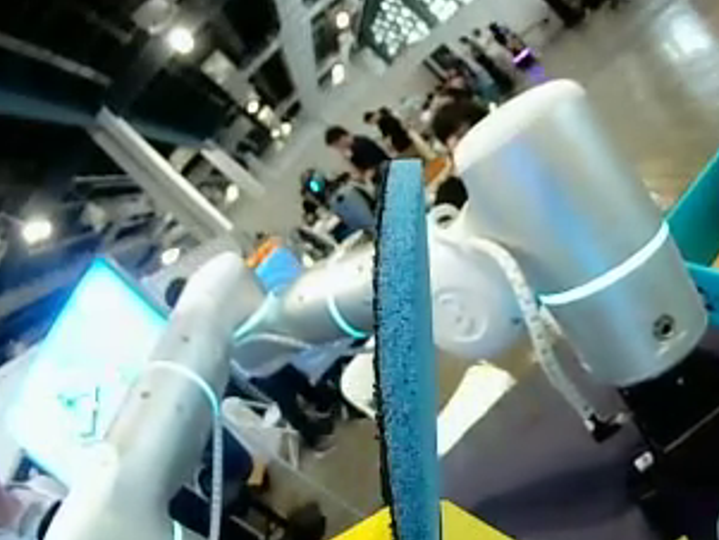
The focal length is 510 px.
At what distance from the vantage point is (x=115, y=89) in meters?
6.191

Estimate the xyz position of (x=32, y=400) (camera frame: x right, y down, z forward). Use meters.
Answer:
(-1.521, 0.539, 1.897)

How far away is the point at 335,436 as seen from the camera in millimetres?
3796

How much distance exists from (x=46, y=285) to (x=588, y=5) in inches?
353.27

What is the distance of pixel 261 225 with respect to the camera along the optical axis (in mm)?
7371

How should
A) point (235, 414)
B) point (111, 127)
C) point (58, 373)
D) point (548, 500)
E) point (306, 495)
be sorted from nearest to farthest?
point (548, 500) → point (58, 373) → point (306, 495) → point (235, 414) → point (111, 127)

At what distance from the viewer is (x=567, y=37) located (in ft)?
21.439

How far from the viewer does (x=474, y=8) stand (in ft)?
22.450

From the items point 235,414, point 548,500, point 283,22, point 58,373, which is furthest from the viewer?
point 283,22

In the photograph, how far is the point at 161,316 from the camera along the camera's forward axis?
1917 millimetres

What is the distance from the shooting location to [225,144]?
7.775m

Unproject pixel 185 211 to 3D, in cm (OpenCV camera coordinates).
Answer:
(-241.1, -83.3, 663.8)

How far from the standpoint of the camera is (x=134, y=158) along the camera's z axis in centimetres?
640.3

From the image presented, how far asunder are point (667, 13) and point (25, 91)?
7.637 meters

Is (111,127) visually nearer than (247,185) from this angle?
Yes

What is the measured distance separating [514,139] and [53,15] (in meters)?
6.046

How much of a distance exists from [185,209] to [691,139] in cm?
600.7

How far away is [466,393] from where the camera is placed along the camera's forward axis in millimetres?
1797

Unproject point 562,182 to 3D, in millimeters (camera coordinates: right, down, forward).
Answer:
(111, -50, 260)

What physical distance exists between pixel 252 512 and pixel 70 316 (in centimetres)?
211.9

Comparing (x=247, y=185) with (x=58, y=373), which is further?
(x=247, y=185)

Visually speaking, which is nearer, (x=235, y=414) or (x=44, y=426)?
(x=44, y=426)

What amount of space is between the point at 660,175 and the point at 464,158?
2.970 metres
